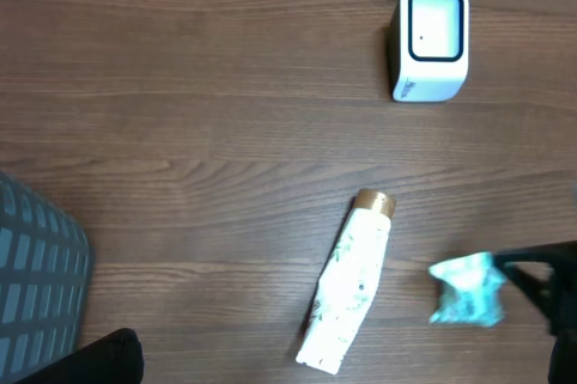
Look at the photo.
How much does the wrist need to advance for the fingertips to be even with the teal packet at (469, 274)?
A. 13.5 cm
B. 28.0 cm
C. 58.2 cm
B
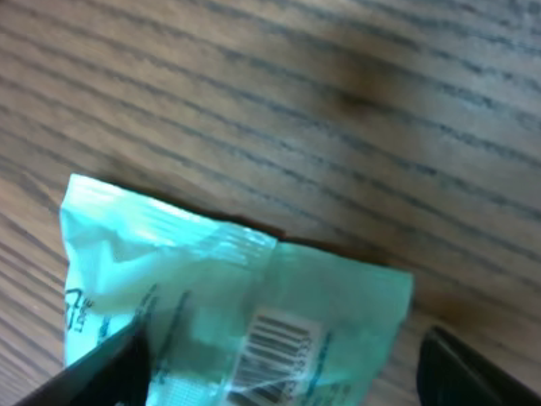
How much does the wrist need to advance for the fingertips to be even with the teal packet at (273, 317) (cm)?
0.6 cm
